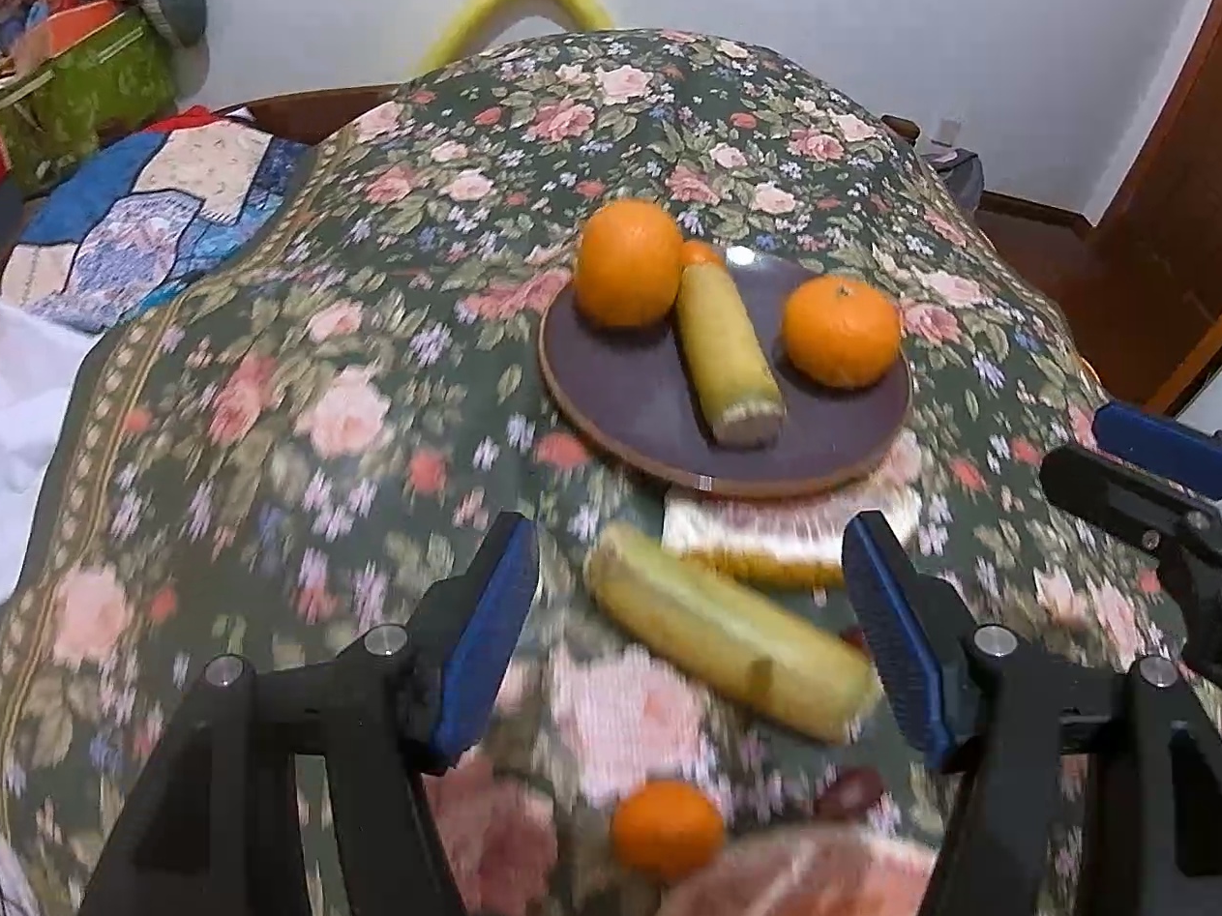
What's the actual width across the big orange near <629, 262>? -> Roughly 2.1 inches.
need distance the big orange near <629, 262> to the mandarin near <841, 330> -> My estimate is 4.2 inches.
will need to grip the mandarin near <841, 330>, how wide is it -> Around 2.5 inches across.
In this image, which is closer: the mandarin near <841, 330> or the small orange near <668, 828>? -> The small orange, I think.
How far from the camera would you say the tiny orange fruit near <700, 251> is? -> 13.0 inches or so.
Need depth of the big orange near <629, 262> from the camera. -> 11.0 inches.
